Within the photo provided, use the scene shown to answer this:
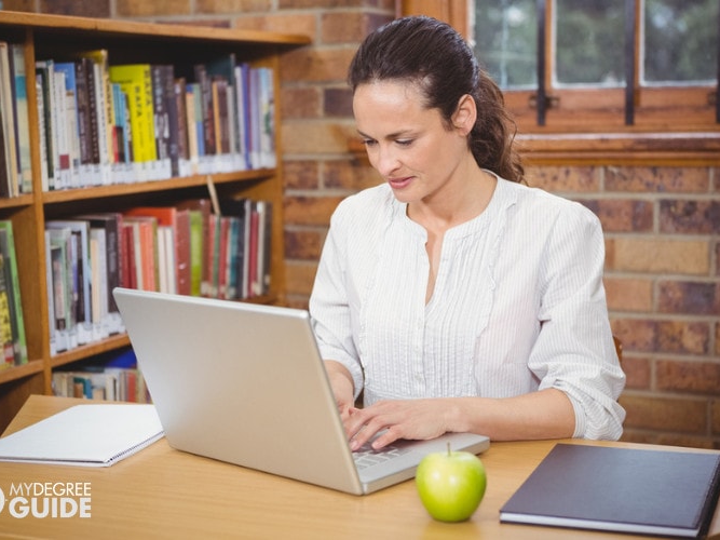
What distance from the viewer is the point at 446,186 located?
1798 mm

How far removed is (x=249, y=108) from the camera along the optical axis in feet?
9.59

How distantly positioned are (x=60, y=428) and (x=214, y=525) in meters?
0.46

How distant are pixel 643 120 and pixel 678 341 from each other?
586 millimetres

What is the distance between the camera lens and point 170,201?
3.03m

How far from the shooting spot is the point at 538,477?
127 centimetres

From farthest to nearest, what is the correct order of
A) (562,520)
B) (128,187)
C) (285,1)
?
(285,1), (128,187), (562,520)

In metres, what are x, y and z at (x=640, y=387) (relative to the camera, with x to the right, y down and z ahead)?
(0.74, 0.31, 2.69)

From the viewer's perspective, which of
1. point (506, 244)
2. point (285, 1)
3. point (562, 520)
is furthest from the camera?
point (285, 1)

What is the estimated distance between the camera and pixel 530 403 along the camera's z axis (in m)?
1.53

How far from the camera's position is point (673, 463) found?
51.4 inches

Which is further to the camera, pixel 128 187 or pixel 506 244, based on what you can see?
pixel 128 187

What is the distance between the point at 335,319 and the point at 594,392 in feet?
1.77

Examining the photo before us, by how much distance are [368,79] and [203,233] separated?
121 centimetres

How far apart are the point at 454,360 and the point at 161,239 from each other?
114cm

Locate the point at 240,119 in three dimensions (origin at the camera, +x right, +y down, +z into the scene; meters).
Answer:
(-0.34, -0.43, 2.89)

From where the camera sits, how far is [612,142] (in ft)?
8.51

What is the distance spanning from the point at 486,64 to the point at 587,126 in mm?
355

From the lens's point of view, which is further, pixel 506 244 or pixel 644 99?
pixel 644 99

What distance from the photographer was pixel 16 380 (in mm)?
2284

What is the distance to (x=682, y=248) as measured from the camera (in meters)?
2.60

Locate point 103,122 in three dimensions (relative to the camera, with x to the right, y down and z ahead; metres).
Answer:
(-0.61, -0.35, 2.44)

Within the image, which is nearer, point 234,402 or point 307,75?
point 234,402
